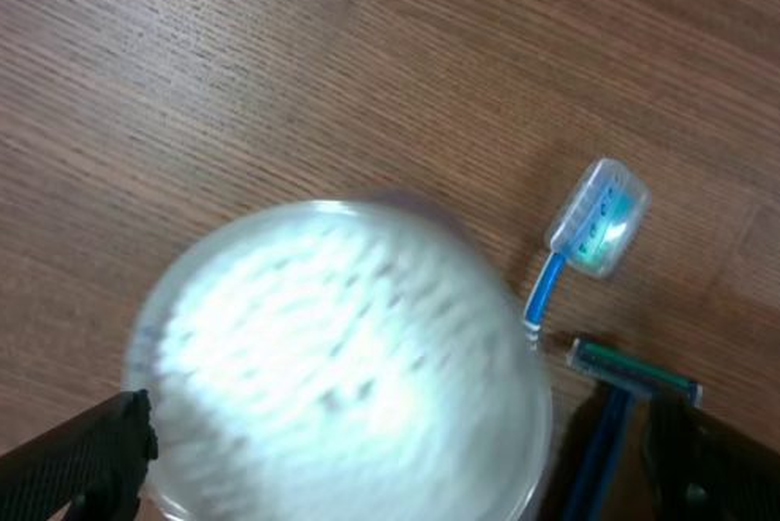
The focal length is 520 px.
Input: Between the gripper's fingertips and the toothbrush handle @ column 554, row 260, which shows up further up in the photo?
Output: In the photo, the toothbrush handle @ column 554, row 260 appears further up.
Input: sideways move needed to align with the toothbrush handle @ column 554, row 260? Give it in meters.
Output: 0.054 m to the right or so.
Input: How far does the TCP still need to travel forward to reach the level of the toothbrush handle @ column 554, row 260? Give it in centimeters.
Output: Roughly 8.7 cm ahead of the tips.
